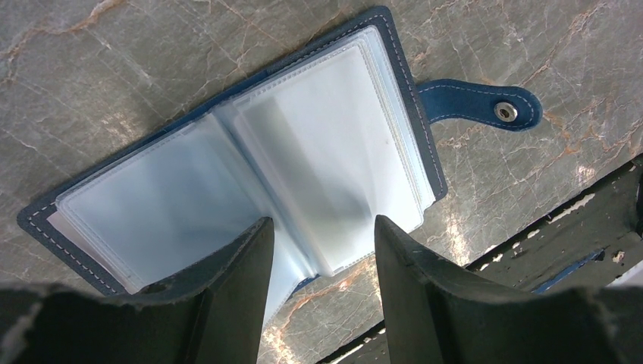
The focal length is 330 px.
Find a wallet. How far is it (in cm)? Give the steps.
Location: (304, 149)
Edges: (99, 291), (460, 81)
Size in the image = sqrt((460 - 99)^2 + (291 - 81)^2) = 418 px
Actual size ≈ 18.2 cm
Distance from the camera = focal length * actual size / size in the image = 330 * 18.2 / 418 = 14.4 cm
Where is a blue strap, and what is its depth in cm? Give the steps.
Location: (454, 98)
Edges: (477, 121), (481, 84)
Size in the image = sqrt((481 - 477)^2 + (121 - 84)^2) = 37 px
Actual size ≈ 1.6 cm
Distance from the camera = focal length * actual size / size in the image = 330 * 1.6 / 37 = 14.3 cm
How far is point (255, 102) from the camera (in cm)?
12.0
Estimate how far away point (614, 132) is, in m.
0.23
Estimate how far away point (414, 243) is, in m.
0.11
